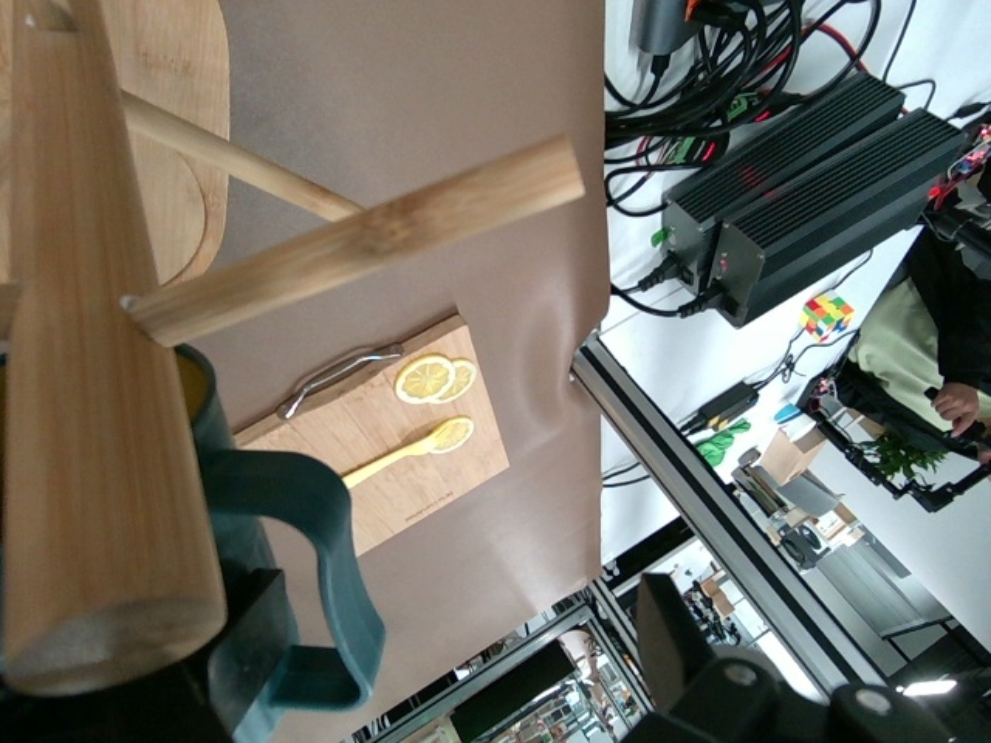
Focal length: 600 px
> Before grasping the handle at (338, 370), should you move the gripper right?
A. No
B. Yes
A
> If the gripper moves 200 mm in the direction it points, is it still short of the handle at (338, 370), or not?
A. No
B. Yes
B
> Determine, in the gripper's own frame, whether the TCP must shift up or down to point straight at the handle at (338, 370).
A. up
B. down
A
